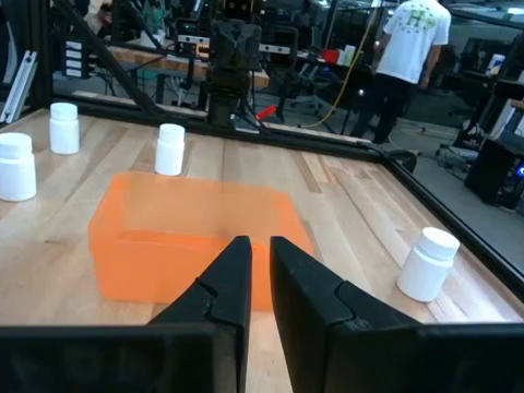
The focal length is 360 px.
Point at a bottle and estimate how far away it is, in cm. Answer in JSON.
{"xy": [13, 157], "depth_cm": 38.1}
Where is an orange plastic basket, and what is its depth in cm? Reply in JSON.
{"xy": [166, 222], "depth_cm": 39.8}
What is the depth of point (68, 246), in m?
0.353
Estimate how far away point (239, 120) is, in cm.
77.3
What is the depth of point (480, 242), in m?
0.479
